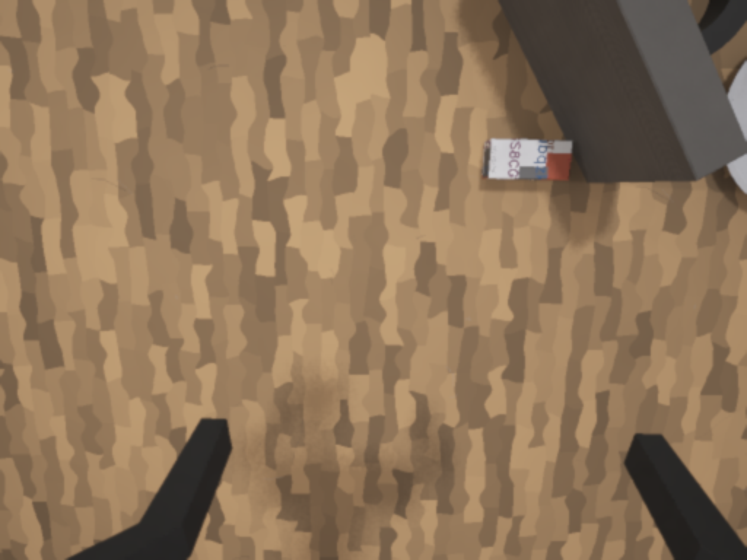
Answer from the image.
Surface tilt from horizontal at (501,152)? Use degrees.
0

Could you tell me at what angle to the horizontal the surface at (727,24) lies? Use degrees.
0

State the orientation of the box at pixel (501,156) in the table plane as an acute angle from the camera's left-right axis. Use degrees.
1

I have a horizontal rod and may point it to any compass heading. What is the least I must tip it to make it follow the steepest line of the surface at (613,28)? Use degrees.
90

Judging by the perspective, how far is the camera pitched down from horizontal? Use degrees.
79

